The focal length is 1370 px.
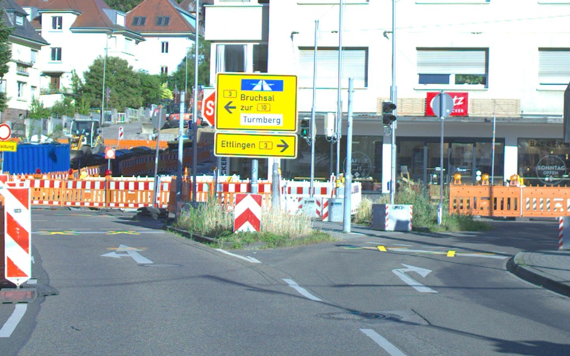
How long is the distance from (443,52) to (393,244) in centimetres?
2195

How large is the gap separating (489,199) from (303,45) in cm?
1070

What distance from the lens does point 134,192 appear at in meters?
45.0

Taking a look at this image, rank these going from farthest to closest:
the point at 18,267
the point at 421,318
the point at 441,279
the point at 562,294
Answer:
the point at 441,279, the point at 562,294, the point at 18,267, the point at 421,318

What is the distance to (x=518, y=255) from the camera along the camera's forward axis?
2507cm

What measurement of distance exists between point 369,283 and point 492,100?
93.5 feet

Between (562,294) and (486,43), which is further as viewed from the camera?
(486,43)

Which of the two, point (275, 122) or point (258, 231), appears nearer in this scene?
point (258, 231)

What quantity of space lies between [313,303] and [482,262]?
770 centimetres

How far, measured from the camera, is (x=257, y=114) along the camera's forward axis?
28.2m

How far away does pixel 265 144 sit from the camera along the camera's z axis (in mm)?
28227

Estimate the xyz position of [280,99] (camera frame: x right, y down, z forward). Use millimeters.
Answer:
(-89, -1616, 28269)

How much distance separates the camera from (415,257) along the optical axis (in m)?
23.5

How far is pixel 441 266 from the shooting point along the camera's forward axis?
2164cm

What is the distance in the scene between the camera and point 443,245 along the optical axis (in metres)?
26.9

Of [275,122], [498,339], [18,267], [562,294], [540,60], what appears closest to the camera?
[498,339]

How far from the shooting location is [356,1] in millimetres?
48508

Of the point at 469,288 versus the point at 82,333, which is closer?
the point at 82,333

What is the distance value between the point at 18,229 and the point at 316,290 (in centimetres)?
402

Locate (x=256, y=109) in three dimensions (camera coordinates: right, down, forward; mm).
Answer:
(-579, -1401, 28249)

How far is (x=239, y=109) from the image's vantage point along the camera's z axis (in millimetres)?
28244

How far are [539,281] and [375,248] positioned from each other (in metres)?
6.65

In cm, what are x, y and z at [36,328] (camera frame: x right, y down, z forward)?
(-232, 139, 1275)
